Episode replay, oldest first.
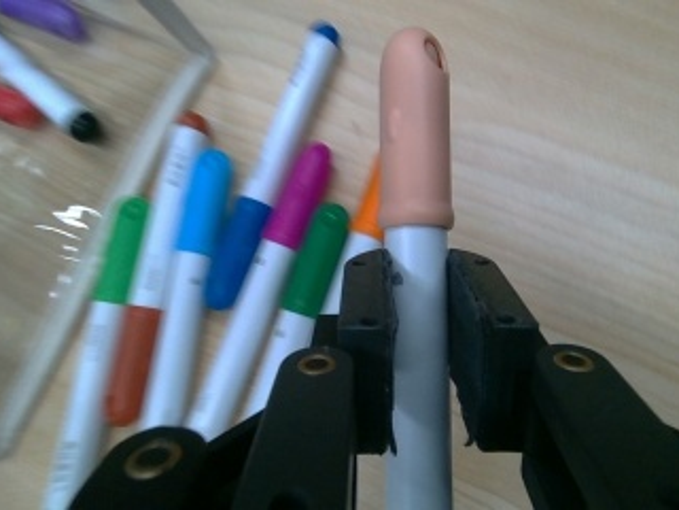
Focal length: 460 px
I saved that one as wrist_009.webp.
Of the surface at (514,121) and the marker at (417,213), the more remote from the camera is the surface at (514,121).
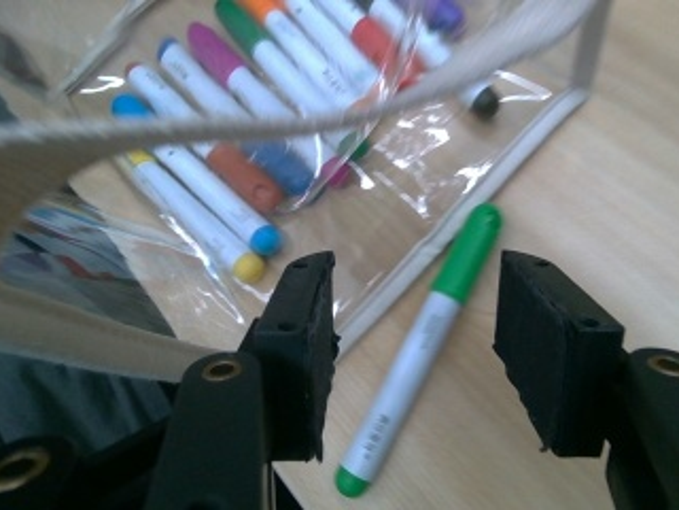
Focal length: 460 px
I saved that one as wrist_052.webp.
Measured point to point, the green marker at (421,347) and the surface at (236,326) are nine centimetres apart.
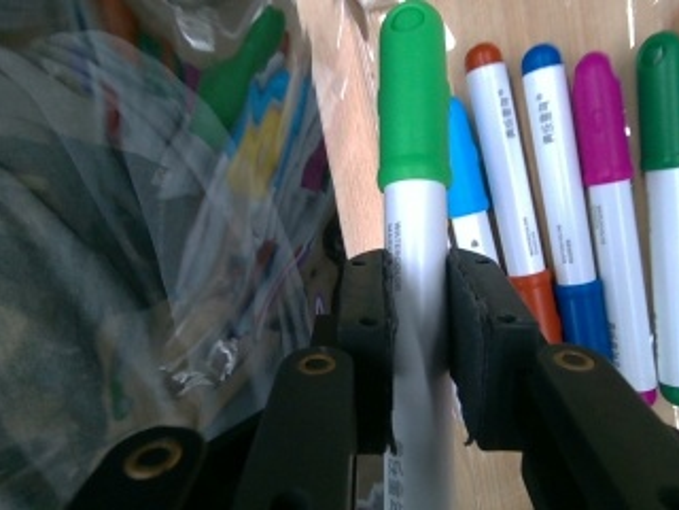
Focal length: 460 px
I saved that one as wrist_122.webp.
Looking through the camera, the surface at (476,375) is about eight centimetres away.
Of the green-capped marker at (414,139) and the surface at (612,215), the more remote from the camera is the surface at (612,215).
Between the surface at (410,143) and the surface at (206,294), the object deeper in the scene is the surface at (206,294).
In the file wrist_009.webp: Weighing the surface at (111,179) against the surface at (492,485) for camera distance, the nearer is the surface at (492,485).
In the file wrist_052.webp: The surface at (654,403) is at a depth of six centimetres.
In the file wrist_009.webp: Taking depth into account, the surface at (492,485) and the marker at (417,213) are twelve centimetres apart.
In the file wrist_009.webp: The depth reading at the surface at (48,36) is twenty-five centimetres.
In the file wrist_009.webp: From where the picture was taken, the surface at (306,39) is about twenty-three centimetres away.
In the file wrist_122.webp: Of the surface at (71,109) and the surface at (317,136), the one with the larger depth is the surface at (71,109).
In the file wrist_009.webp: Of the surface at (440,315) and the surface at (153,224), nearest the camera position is the surface at (440,315).
